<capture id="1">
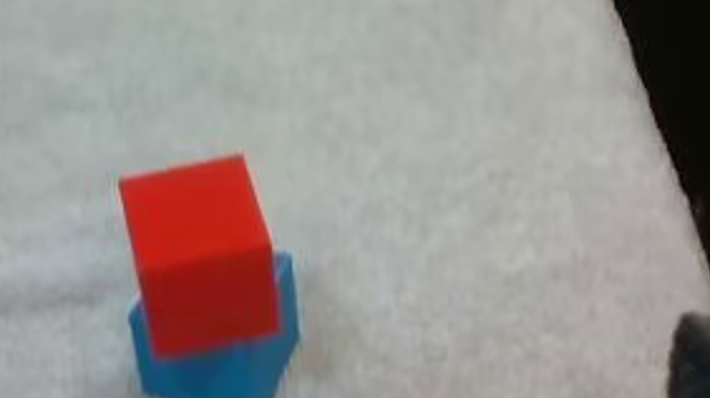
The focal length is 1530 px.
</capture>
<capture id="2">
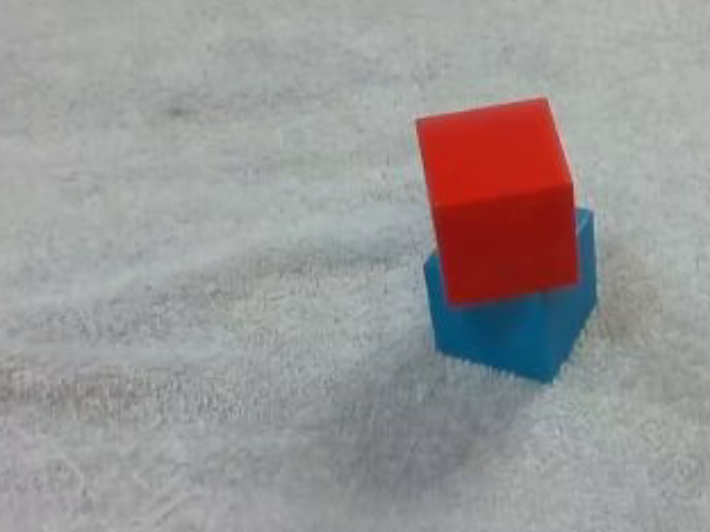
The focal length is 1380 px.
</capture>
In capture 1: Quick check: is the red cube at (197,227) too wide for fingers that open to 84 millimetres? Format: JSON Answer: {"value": false}
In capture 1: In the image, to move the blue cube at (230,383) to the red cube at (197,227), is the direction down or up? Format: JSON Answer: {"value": "up"}
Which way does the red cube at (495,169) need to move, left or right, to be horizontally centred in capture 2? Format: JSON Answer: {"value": "left"}
